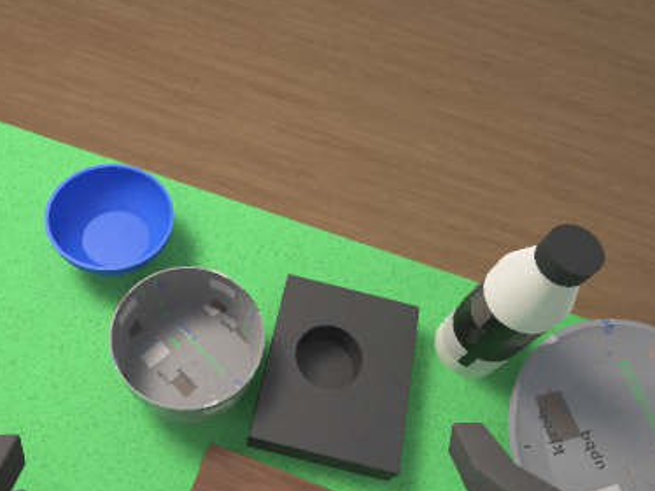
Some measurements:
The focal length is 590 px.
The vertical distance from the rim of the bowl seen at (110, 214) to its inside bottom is 0.03 meters.
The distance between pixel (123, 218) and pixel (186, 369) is 0.12 meters.
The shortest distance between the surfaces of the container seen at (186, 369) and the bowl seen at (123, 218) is 0.02 meters.
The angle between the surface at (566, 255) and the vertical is 89 degrees.
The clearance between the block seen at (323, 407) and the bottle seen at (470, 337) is 0.02 meters.
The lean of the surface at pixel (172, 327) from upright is 90 degrees.
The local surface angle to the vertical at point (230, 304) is 6 degrees.
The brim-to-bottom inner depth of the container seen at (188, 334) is 0.04 meters.
